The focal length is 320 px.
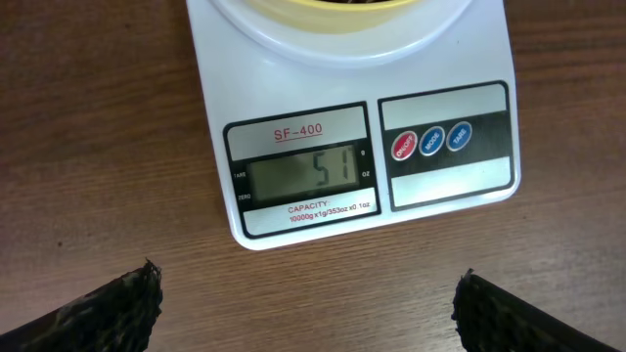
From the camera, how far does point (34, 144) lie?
0.158m

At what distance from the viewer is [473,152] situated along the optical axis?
0.160 metres

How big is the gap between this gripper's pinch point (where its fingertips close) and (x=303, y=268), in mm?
78

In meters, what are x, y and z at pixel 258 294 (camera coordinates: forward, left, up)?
(0.169, 0.029, -0.063)

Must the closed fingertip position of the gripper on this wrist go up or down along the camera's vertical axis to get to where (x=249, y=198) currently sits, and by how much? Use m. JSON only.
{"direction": "up", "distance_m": 0.024}

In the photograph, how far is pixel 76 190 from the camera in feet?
0.525

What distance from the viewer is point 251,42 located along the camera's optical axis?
143mm

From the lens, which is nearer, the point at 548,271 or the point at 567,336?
the point at 567,336

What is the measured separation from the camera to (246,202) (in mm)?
151

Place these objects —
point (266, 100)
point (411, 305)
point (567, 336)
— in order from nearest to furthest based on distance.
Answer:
point (567, 336) < point (266, 100) < point (411, 305)

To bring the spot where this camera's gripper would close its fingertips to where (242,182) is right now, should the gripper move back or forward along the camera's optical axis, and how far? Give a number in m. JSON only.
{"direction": "forward", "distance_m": 0.054}

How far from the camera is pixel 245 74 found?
0.144 meters

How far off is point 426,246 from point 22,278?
211 millimetres

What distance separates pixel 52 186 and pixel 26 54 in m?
0.067

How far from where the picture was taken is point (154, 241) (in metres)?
0.164

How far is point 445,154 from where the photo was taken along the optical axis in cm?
15.9

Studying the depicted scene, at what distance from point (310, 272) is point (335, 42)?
11.5cm

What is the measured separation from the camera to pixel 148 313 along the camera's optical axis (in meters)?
0.087

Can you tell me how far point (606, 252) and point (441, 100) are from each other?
14.4 cm

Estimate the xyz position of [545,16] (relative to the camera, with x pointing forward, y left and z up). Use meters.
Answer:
(0.184, -0.135, 0.094)

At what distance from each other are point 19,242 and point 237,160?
0.392 ft

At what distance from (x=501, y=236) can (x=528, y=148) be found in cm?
5.4

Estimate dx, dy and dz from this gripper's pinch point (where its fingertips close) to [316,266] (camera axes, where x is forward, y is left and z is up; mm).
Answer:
(77, -2, -15)

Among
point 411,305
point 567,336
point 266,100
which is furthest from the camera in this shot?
point 411,305

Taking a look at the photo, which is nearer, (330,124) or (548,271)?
(330,124)

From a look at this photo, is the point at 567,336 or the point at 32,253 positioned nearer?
the point at 567,336

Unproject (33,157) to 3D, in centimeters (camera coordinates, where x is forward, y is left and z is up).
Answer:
(15.8, 14.1, 1.0)
